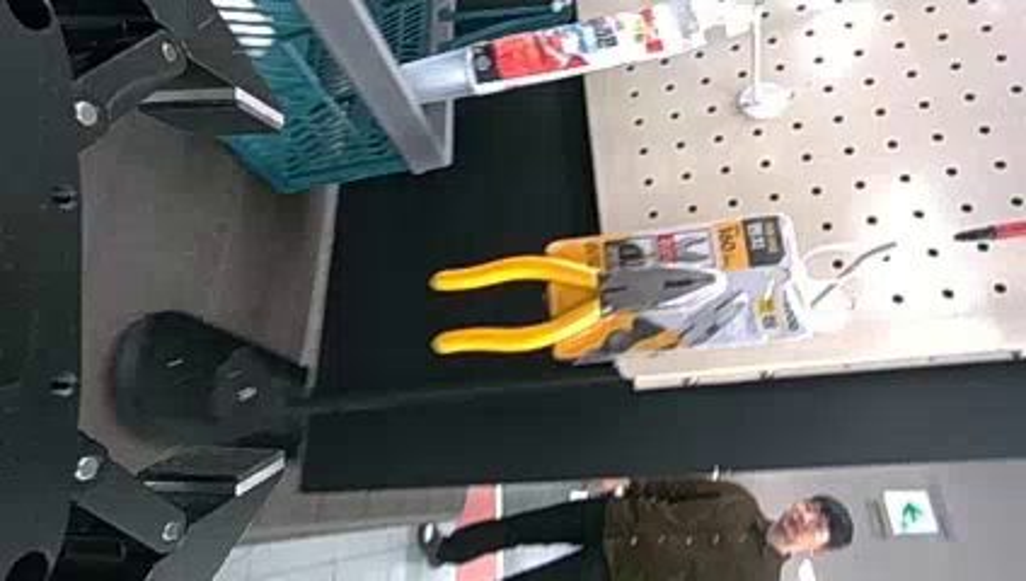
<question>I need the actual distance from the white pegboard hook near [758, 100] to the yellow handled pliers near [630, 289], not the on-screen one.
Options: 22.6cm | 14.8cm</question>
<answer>22.6cm</answer>
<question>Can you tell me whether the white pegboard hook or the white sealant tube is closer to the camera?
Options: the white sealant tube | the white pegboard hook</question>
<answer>the white sealant tube</answer>
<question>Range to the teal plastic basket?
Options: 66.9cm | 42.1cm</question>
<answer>42.1cm</answer>
